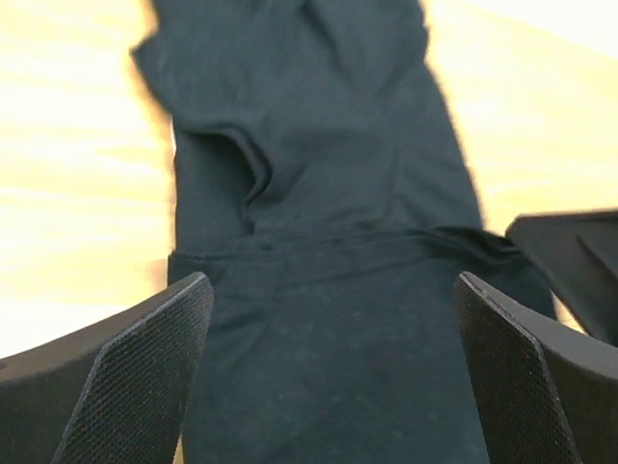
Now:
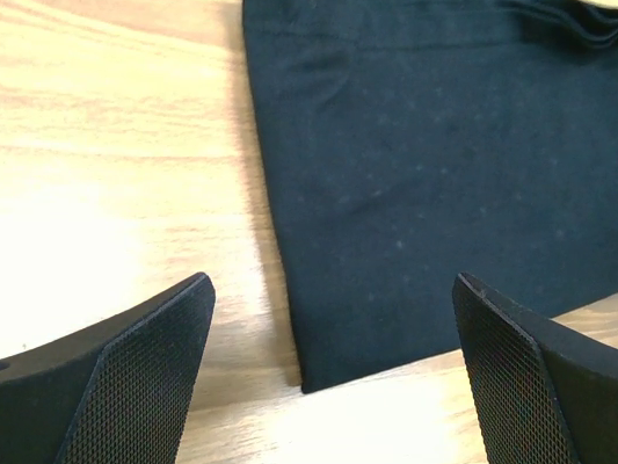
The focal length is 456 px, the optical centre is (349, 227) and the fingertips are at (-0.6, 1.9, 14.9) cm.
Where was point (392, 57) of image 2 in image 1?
[311, 290]
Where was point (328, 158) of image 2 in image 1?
[246, 408]
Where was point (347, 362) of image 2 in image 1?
out of view
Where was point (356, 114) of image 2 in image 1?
[276, 355]
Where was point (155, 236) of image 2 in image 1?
out of view
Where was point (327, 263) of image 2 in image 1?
out of view
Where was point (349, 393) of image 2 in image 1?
out of view
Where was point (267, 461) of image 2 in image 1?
out of view
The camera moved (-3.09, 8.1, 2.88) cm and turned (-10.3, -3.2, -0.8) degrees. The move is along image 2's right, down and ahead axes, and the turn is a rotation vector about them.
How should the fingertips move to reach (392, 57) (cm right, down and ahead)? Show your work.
Same point in image 1: (311, 290)
Lens distortion: small
Without the rotation = (311, 290) rotated by (10.3, 3.2, 0.8) degrees = (337, 207)
Shift in y = 207 − 57 = 150 px
Pixels from centre = 207 − 227 = -20 px
Depth = (focal length × move down − pixels from centre × move ahead) / shift = (456 × 8.1 − (-20) × 2.88) / 150 = (3693.6 − (-57.6)) / 150 = 3751.2 / 150 = 25.0 cm
Right of the camera = (x − centre x) × depth / focal length = (392 − 349) × 25.0 / 456 = 2.4 cm
Down from the camera = (y − centre y) × depth / focal length = (57 − 227) × 25.0 / 456 = -9.3 cm
From the fingertips = (right, down, depth) − fingertips = (2.4, -9.3, 25.0) − (-0.6, 1.9, 14.9) = (3.0, -11.2, 10.1) cm
Between the fingers? no
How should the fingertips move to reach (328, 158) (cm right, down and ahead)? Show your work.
Same point in image 1: (246, 408)
Lens distortion: small
Without the rotation = (246, 408) rotated by (10.3, 3.2, 0.8) degrees = (275, 316)
Shift in y = 316 − 158 = 158 px
Pixels from centre = 316 − 227 = 89 px
Depth = (focal length × move down − pixels from centre × move ahead) / shift = (456 × 8.1 − 89 × 2.88) / 158 = (3693.6 − 256.32) / 158 = 3437.28 / 158 = 21.8 cm
Right of the camera = (x − centre x) × depth / focal length = (328 − 349) × 21.8 / 456 = -1.0 cm
Down from the camera = (y − centre y) × depth / focal length = (158 − 227) × 21.8 / 456 = -3.3 cm
From the fingertips = (right, down, depth) − fingertips = (-1.0, -3.3, 21.8) − (-0.6, 1.9, 14.9) = (-0.4, -5.2, 6.9) cm
Between the fingers? no
